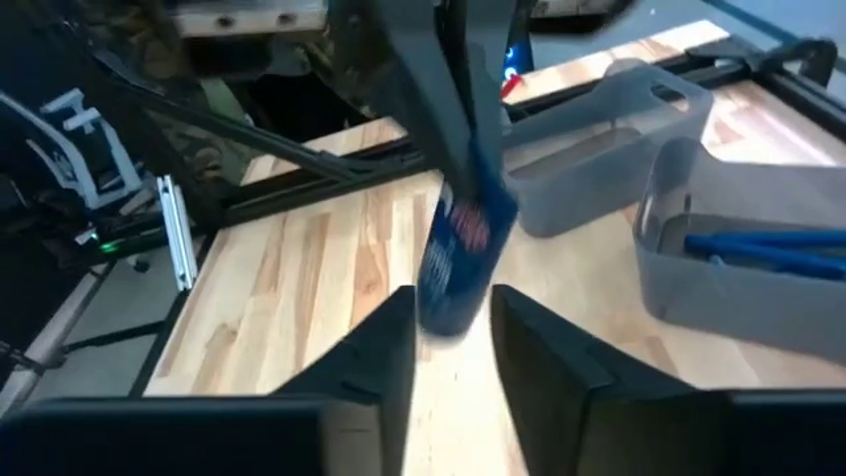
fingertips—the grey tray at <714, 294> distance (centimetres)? About 24.9 centimetres.
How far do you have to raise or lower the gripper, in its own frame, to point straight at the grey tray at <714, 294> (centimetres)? You'd move 7.8 centimetres down.
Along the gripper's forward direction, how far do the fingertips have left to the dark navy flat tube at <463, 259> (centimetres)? Estimated 3.8 centimetres.
